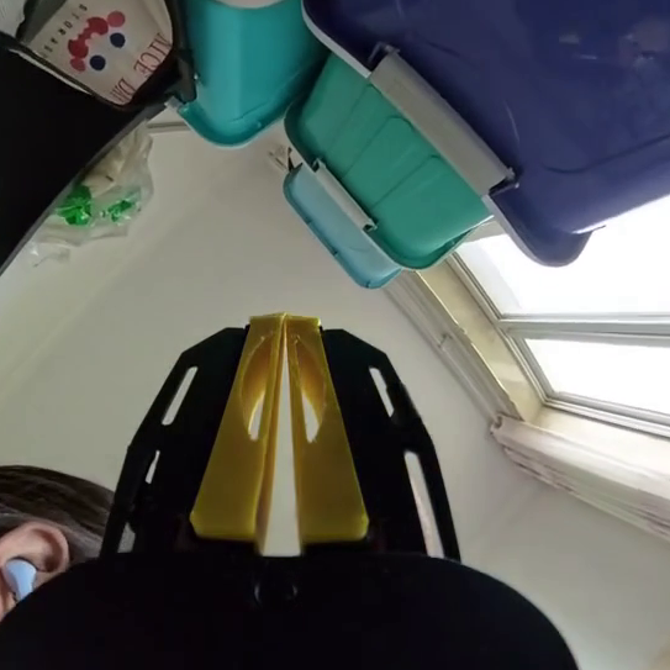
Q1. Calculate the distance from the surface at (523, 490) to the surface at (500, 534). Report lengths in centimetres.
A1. 73.1 cm

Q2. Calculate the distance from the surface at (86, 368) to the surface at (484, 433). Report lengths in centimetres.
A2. 496.2 cm

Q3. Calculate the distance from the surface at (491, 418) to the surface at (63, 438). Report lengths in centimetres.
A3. 526.5 cm

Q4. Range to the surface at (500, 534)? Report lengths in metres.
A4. 4.353 m

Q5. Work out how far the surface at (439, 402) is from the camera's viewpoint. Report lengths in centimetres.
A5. 422.7 cm

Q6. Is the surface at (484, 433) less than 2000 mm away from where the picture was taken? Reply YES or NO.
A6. NO

